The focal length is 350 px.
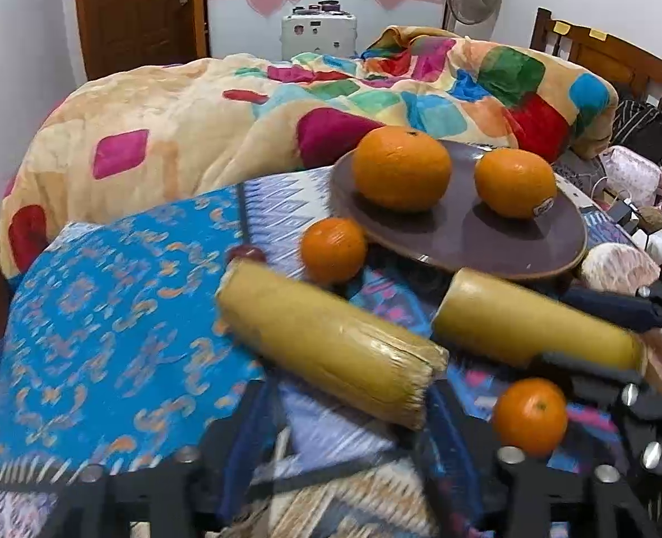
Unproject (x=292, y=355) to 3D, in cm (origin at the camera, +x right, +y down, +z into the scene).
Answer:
(-1.6, 3.5, 13.7)

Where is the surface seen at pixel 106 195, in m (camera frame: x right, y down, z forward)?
(-0.314, -0.109, 0.402)

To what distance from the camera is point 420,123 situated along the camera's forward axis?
53.3 centimetres

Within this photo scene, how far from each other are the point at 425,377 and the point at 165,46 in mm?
2688

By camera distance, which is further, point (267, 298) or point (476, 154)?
point (476, 154)

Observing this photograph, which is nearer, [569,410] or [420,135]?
[569,410]

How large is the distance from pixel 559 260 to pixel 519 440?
0.421 feet

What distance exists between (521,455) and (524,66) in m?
0.77

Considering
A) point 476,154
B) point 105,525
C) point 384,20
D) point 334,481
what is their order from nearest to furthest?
point 105,525, point 334,481, point 476,154, point 384,20

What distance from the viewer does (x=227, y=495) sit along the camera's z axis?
6.3cm

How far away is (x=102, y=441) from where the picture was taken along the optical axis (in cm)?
12.0

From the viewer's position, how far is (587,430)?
0.12 meters

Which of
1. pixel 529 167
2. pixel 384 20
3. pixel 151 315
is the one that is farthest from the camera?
pixel 384 20

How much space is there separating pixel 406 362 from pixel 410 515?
60 mm

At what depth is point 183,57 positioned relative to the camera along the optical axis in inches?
77.45

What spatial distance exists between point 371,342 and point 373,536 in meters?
0.07

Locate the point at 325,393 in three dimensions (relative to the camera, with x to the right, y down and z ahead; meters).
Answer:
(-0.003, 0.053, 0.142)

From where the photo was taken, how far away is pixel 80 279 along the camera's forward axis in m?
0.20

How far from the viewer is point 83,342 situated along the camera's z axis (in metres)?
0.16

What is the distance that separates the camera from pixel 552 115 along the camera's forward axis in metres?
0.51

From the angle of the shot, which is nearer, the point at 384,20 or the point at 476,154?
the point at 476,154

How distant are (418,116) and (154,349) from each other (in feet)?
1.77

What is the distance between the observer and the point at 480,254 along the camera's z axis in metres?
0.20
